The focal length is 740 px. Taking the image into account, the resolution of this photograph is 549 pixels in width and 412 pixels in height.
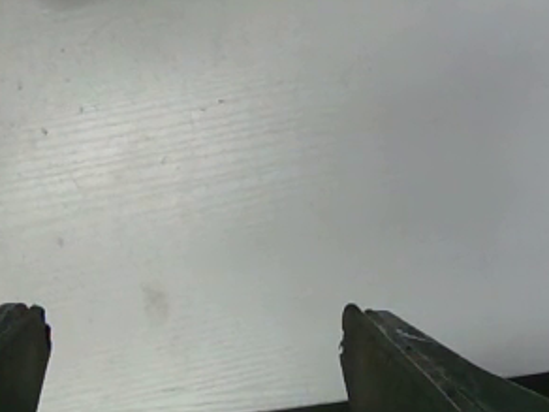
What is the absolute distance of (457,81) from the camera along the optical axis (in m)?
0.340

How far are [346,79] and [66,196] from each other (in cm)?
14.3

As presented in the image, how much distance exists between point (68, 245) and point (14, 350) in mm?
231

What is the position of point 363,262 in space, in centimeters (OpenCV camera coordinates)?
(3.9, 2.5, 34.0)

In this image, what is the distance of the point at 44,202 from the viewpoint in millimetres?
349

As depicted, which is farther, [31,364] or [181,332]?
[181,332]

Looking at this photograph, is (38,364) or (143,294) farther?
(143,294)

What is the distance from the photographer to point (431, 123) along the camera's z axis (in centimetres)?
34.0

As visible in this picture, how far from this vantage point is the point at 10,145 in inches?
13.80

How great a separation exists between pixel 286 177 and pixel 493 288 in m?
0.103

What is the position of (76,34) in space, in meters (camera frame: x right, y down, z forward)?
(-0.096, -0.083, 0.350)

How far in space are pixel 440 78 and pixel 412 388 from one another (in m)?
0.254

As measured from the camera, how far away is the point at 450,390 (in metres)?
0.099

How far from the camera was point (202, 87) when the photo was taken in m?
0.346

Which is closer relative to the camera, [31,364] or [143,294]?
[31,364]

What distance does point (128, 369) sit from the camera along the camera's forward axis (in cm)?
34.4

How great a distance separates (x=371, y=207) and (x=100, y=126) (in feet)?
0.434

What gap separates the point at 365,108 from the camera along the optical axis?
34.2 centimetres

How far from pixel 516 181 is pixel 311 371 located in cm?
12.4

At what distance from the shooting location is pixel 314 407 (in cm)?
34.0

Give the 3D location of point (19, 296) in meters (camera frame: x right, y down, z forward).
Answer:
(-0.123, 0.044, 0.348)
